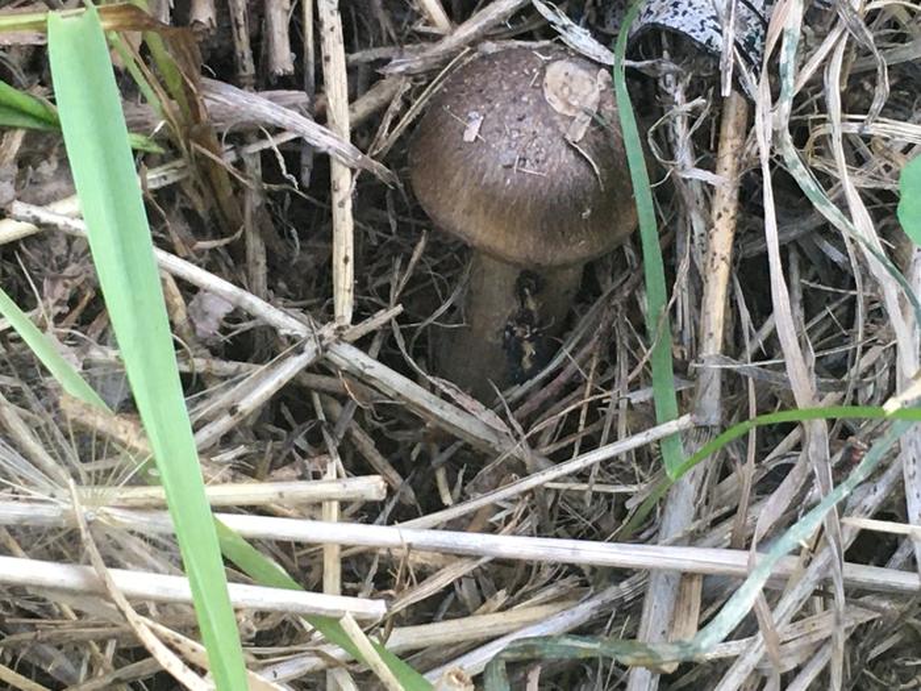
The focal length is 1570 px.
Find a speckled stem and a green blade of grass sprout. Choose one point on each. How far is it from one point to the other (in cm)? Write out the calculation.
Speckled stem: pixel (503, 319), depth ~ 34.6 cm
Green blade of grass sprout: pixel (225, 535), depth ~ 25.5 cm
Offset in the image plane ~ 6.0 cm
Depth offset = 34.6 - 25.5 = 9.1 cm
Straight-line distance = sqrt(offset in the image plane**2 + depth offset**2) = sqrt(6.0**2 + 9.1**2) = 10.9 cm
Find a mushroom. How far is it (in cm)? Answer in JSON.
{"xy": [520, 199], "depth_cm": 30.1}
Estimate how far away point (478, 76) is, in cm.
30.9
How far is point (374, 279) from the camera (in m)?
0.348
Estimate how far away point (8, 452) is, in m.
0.274
